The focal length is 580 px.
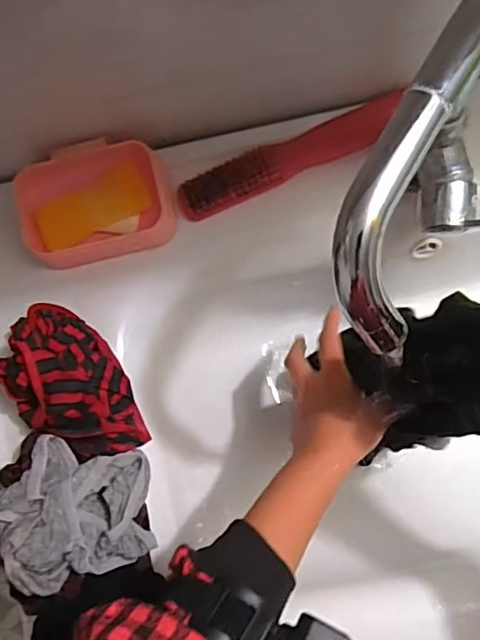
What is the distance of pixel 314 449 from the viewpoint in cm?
38.5

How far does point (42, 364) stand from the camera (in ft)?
1.477

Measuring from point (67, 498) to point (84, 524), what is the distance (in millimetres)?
24

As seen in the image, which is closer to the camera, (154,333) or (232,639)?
(232,639)

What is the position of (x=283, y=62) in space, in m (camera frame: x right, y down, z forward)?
(0.045, -0.253, 0.625)

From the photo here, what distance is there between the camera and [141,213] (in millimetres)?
510

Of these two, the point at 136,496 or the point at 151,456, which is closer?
the point at 136,496

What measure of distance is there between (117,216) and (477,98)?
33.5cm

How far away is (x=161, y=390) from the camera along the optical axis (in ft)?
1.719

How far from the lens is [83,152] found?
0.507m

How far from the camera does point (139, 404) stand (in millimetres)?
502

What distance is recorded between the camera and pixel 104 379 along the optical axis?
0.480 m

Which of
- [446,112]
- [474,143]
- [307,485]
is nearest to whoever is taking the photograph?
[446,112]

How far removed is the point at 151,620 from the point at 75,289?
0.327 metres

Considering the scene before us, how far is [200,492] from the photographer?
518 mm

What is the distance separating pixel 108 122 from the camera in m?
0.579

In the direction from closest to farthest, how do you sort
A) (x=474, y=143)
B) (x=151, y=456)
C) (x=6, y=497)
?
(x=6, y=497)
(x=151, y=456)
(x=474, y=143)

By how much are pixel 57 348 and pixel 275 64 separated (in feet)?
1.199

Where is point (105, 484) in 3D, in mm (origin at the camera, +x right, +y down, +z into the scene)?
(-108, 133, 451)

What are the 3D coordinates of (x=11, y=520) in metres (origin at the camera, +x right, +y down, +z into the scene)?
(-0.179, 0.157, 0.436)

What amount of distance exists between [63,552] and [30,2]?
1.673 ft

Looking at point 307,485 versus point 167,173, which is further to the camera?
point 167,173

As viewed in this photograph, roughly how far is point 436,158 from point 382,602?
35.1 centimetres
